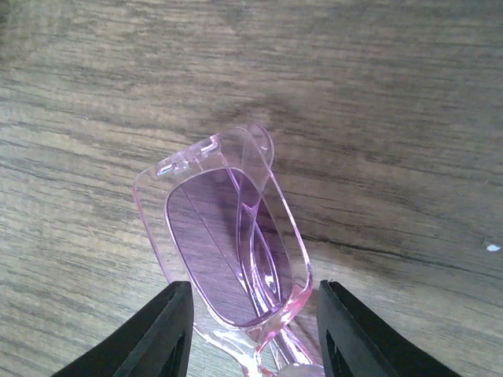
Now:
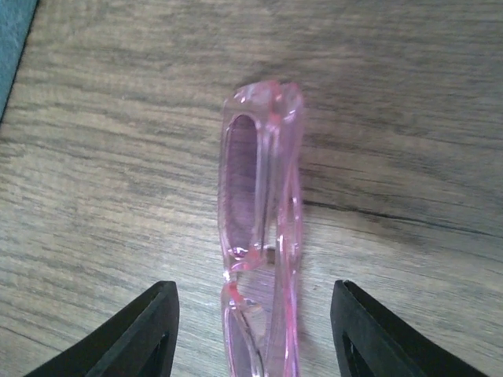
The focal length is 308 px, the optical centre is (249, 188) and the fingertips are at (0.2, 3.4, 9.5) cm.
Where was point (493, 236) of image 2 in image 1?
[471, 272]
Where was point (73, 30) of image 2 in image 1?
[35, 46]
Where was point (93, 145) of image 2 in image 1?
[57, 166]
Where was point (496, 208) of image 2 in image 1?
[473, 242]
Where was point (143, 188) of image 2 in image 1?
[108, 212]
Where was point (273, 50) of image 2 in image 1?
[238, 71]
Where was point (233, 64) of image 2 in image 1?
[197, 85]
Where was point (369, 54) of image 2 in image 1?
[338, 77]
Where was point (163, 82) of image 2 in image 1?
[126, 102]
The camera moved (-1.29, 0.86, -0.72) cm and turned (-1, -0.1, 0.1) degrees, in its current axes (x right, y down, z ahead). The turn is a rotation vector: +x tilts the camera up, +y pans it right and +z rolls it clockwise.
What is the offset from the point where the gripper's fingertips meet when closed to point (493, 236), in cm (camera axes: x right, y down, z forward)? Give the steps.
Match in image 1: (471, 272)
Lens distortion: small
Without the rotation = (471, 272) rotated by (1, 0.1, -0.1) degrees = (471, 266)
Parallax in y = 266 - 236 = 30 px
Pixels from centre = 266 - 188 = 78 px
Depth = (focal length * move down - pixels from centre * move ahead) / parallax = (308 * 0.86 - 78 * (-0.72)) / 30 = (264.88 - (-56.16)) / 30 = 321.04 / 30 = 10.7 cm
Right of the camera = (x - centre x) * depth / focal length = (493 - 249) * 10.7 / 308 = 8.5 cm
Down from the camera = (y - centre y) * depth / focal length = (236 - 188) * 10.7 / 308 = 1.7 cm
From the fingertips = (right, down, depth) - fingertips = (8.5, 1.7, 10.7) - (0.2, 3.4, 9.5) = (8.3, -1.7, 1.2) cm
Is that point where the fingertips would close? no
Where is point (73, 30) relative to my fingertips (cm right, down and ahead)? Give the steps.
Match in image 1: (35, 46)
Lens distortion: small
Without the rotation = (35, 46) rotated by (1, 0.1, -0.1) degrees = (34, 40)
Parallax in x = 34 - 73 = -39 px
Pixels from centre = 34 - 249 = -215 px
Depth = (focal length * move right - pixels from centre * move ahead) / parallax = (308 * (-1.29) - (-215) * (-0.72)) / (-39) = (-397.32 - 154.8) / (-39) = -552.12 / (-39) = 14.2 cm
Right of the camera ≈ -8.3 cm
Down from the camera ≈ -7.4 cm
From the fingertips = (right, down, depth) - fingertips = (-8.3, -7.4, 14.2) - (0.2, 3.4, 9.5) = (-8.5, -10.8, 4.7) cm
Is that point where the fingertips would close? no
